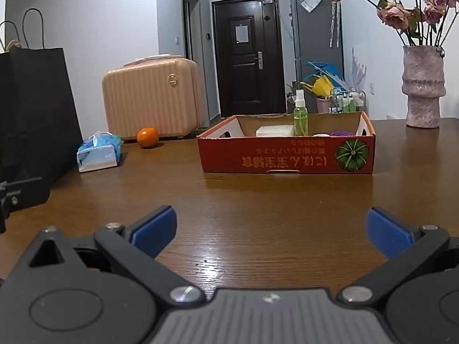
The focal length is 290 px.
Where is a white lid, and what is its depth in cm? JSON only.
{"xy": [299, 103], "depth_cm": 68.3}
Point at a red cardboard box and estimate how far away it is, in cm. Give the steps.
Position in the image: (229, 147)
Endpoints: (198, 145), (375, 142)
Apparent span = sqrt((375 - 198)**2 + (145 - 142)**2) = 177 px
True span ~ 32.1 cm
Distance = focal length * true span / apparent span = 290 * 32.1 / 177 = 52.6 cm
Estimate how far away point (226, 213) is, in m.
0.400
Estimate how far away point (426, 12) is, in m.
0.613
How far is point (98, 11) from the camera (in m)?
2.710
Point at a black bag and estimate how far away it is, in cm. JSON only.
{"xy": [32, 107], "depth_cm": 48.3}
